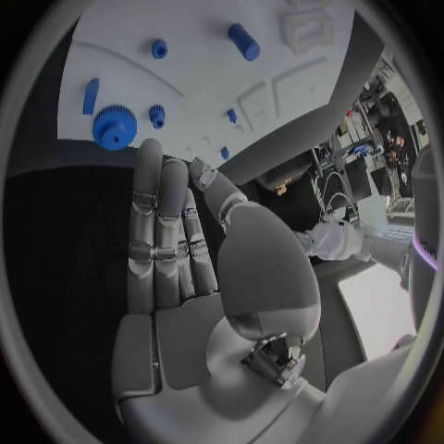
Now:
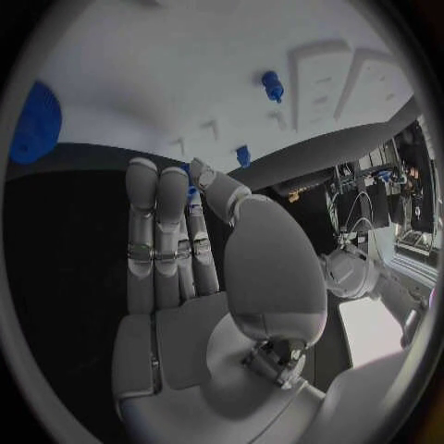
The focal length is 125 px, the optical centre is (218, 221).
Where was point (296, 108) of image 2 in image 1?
[250, 119]
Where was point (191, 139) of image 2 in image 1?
[195, 145]
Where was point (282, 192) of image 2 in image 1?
[269, 186]
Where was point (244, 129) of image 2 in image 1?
[223, 136]
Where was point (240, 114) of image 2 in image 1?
[220, 129]
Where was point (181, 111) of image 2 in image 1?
[192, 132]
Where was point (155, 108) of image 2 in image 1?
[180, 131]
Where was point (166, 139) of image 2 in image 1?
[182, 146]
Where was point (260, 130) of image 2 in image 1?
[233, 135]
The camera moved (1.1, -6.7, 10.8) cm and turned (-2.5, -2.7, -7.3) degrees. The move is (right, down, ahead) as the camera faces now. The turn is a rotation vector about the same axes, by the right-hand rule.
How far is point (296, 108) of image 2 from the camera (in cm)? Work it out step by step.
Same point in image 1: (250, 119)
Lens distortion: too large to triangulate
Depth: about 10.0 cm
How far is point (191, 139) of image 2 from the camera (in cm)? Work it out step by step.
Same point in image 1: (195, 145)
Lens distortion: too large to triangulate
Depth: about 13.1 cm
